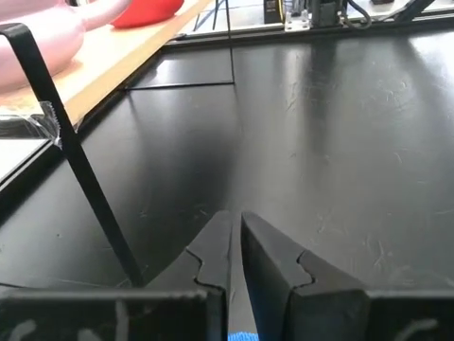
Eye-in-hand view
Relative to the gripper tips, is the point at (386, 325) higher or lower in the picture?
lower
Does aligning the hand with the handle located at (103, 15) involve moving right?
no
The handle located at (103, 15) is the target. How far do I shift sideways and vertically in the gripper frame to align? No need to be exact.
7 centimeters to the left, 8 centimeters up
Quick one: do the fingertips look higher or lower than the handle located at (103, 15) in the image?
lower
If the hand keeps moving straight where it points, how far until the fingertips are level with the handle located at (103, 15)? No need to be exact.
11 centimeters
